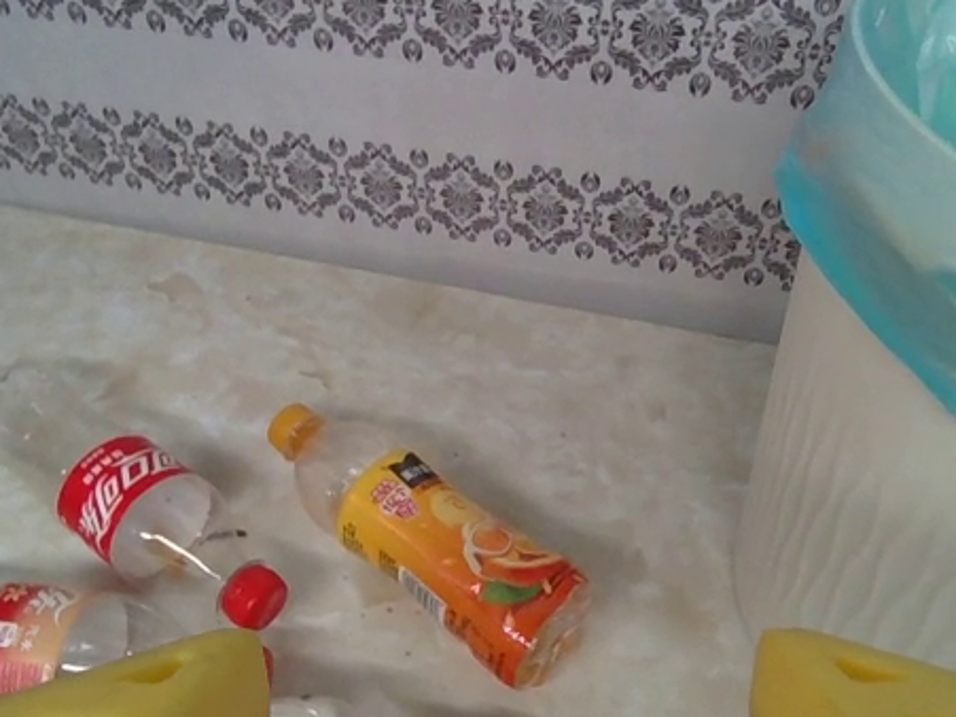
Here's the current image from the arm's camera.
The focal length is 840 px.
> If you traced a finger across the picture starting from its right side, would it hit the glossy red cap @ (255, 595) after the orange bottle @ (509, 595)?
yes
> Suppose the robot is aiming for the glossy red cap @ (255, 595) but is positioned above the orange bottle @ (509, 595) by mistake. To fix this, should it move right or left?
left
